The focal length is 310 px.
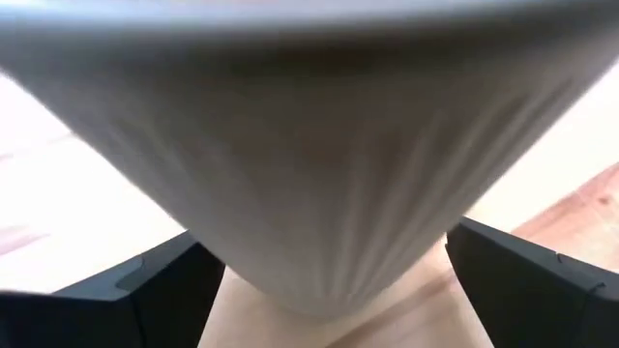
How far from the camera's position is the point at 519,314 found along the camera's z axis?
7.4cm

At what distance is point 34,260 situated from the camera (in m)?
0.122

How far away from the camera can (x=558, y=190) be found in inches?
5.44

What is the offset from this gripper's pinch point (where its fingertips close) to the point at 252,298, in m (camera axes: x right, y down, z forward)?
(-0.032, 0.025, 0.004)

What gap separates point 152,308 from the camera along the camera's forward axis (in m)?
0.063

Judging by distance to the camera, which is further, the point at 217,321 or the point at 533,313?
the point at 217,321

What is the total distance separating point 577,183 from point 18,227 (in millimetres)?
245

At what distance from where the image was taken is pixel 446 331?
10.7 centimetres

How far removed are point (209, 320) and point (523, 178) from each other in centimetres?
14.6

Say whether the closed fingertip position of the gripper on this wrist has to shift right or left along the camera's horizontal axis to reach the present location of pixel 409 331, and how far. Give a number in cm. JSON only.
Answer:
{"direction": "right", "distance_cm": 2.3}

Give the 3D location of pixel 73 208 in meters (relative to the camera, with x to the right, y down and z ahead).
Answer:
(-0.104, 0.014, 0.135)

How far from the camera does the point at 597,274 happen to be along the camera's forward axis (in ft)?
0.213

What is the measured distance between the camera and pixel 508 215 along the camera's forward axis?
5.18 inches

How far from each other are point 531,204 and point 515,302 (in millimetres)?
77

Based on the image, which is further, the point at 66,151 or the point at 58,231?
the point at 66,151

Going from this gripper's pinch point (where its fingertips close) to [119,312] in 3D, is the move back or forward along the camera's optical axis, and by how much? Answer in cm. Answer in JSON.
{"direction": "back", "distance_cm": 5.5}

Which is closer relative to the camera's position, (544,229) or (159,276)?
(159,276)

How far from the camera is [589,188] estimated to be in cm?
13.9

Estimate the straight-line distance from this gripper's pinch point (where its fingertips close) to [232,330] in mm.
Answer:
51

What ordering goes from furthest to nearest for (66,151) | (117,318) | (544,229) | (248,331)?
(66,151), (544,229), (248,331), (117,318)

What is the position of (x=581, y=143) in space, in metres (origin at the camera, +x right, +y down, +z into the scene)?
(0.134, -0.017, 0.154)

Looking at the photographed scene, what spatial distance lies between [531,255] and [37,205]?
7.26 inches

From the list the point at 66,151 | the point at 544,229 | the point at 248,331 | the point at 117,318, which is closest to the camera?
the point at 117,318

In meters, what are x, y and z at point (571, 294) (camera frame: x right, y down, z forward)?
(0.051, 0.023, 0.061)

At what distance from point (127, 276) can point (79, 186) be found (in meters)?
0.105

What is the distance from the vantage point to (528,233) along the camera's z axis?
0.416ft

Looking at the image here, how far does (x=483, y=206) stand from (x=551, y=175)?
4.0 centimetres
